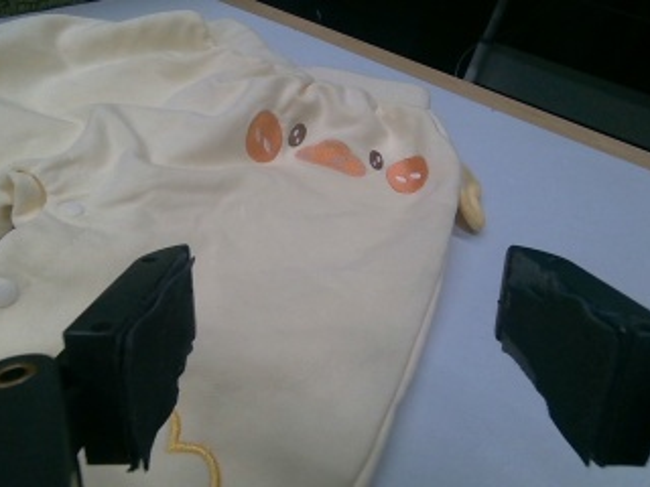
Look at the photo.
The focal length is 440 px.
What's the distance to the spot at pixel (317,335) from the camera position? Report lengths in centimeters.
Approximately 17.5 centimeters.
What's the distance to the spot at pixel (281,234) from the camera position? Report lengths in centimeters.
Approximately 21.2 centimeters.
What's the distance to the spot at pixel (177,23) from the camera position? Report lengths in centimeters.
Approximately 30.0 centimeters.
